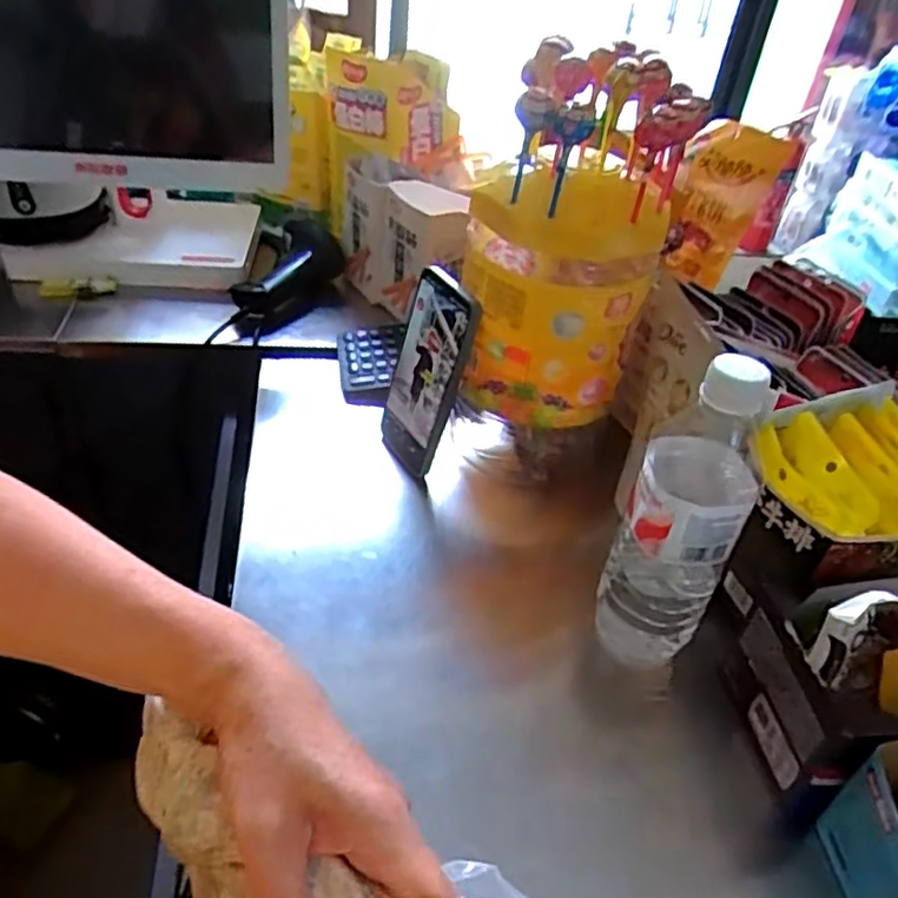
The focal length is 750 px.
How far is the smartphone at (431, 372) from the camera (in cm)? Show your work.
Opposite edges: (453, 277), (403, 468)
Real size across the view ≈ 15.7 cm
Size in the image = √((453 − 403)² + (468 − 277)²) = 197 px
Depth = focal length × real size ÷ size in the image = 750 × 15.7 ÷ 197 = 59.8 cm
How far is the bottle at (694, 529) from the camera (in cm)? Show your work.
Opposite edges: (742, 354), (634, 667)
Real size across the view ≈ 20.1 cm
Size in the image = √((742 − 634)² + (667 − 354)²) = 331 px
Depth = focal length × real size ÷ size in the image = 750 × 20.1 ÷ 331 = 45.5 cm
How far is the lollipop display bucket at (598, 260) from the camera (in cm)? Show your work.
Opposite edges: (630, 44), (505, 421)
Real size across the view ≈ 28.5 cm
Size in the image = √((630 − 505)² + (421 − 44)²) = 397 px
Depth = focal length × real size ÷ size in the image = 750 × 28.5 ÷ 397 = 53.8 cm
